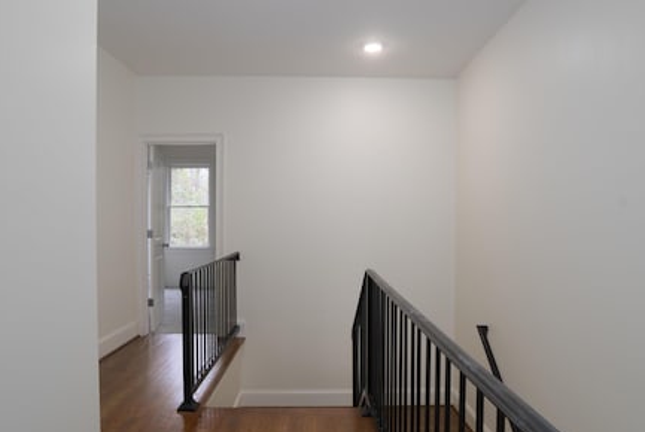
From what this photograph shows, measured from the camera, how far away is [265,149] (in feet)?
14.9

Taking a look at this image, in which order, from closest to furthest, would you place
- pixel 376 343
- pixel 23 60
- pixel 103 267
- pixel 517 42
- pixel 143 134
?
pixel 23 60
pixel 376 343
pixel 517 42
pixel 103 267
pixel 143 134

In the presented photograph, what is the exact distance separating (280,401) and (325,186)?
2300 mm

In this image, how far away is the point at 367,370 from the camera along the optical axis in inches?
115

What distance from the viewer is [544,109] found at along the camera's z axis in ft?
9.24

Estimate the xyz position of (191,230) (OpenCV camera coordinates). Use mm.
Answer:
(-2470, 279, 8193)

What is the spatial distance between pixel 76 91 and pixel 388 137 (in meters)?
3.47

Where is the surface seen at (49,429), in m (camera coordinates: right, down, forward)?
(-0.83, 0.65, 1.29)

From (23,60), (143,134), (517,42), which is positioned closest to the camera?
(23,60)

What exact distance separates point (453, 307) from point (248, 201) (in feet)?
7.92

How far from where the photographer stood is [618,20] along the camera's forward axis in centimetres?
210

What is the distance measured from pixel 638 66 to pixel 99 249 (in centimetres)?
389

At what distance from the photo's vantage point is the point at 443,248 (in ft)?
15.1

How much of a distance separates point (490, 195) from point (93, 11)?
10.2 ft

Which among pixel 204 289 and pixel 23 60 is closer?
pixel 23 60

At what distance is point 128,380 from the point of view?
10.8 feet

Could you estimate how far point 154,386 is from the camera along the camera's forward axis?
3.18m

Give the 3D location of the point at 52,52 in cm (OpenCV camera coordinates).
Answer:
(-83, -50, 136)

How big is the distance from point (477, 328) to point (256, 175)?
102 inches

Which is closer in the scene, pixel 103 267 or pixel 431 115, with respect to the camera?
pixel 103 267

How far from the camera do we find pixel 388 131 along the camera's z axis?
4.59m

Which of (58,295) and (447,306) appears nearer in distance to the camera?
(58,295)

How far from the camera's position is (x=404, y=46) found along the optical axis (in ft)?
12.4
